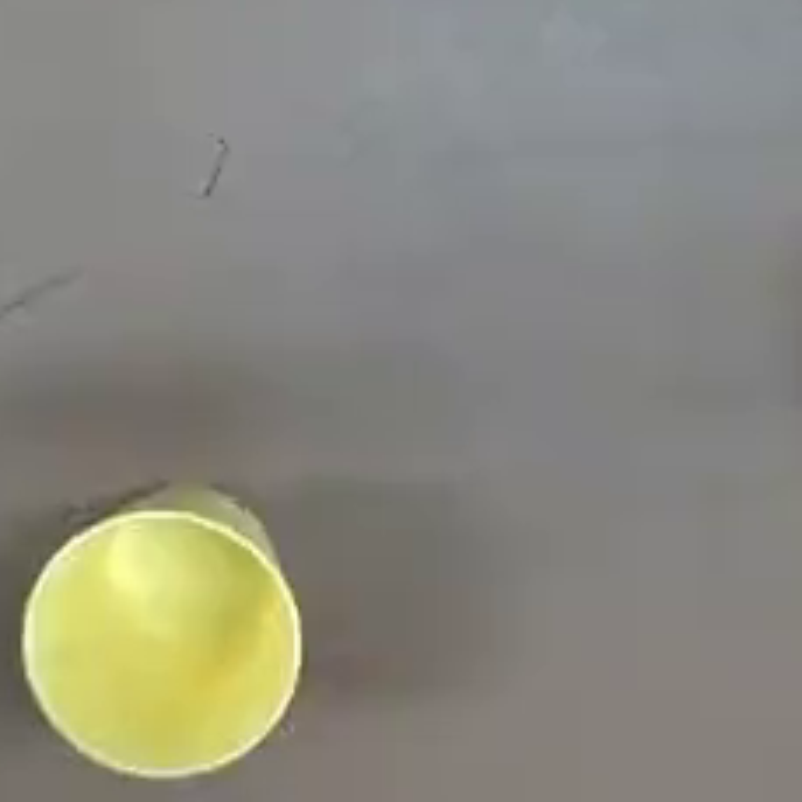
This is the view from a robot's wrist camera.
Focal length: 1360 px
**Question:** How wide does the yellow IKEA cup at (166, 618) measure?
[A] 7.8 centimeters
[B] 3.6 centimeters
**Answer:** A

